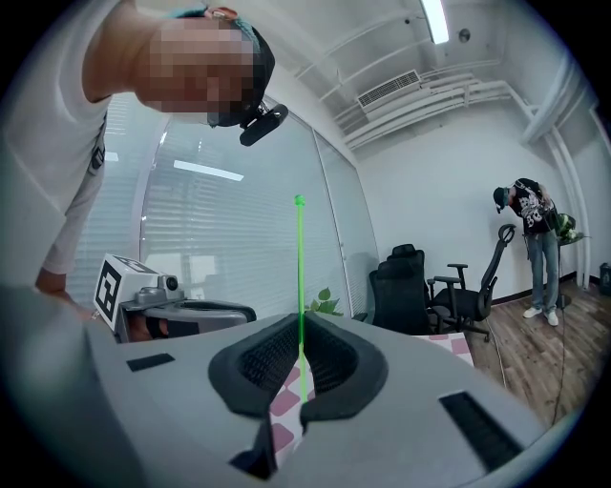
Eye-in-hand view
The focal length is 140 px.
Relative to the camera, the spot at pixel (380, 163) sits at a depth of 196 centimetres.
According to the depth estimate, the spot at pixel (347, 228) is 117 centimetres from the camera.
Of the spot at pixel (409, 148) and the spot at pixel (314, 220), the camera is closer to the spot at pixel (314, 220).
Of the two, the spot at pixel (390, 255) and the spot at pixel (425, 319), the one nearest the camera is the spot at pixel (425, 319).
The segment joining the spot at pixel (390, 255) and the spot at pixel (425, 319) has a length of 100 centimetres.
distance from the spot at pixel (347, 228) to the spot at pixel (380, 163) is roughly 160 centimetres
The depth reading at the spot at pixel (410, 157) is 166 centimetres.
